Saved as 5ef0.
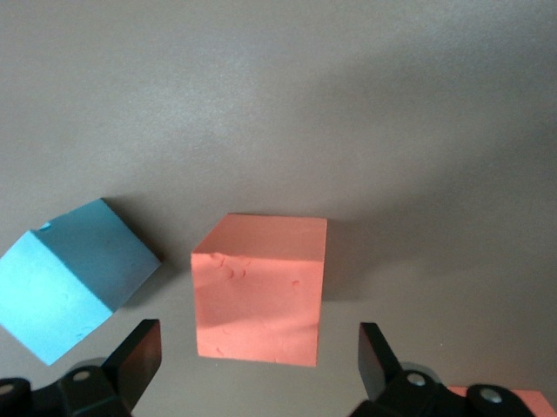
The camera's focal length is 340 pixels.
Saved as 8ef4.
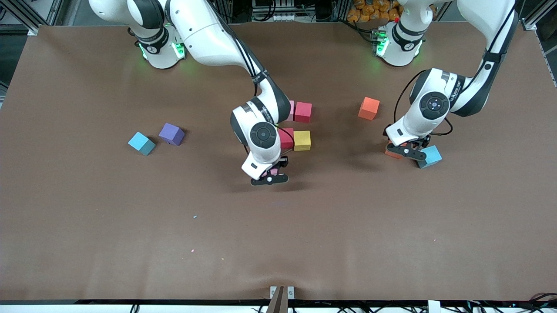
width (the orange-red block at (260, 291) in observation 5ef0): 0.060 meters
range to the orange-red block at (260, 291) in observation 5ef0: 0.158 meters
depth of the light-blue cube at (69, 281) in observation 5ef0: 0.170 meters
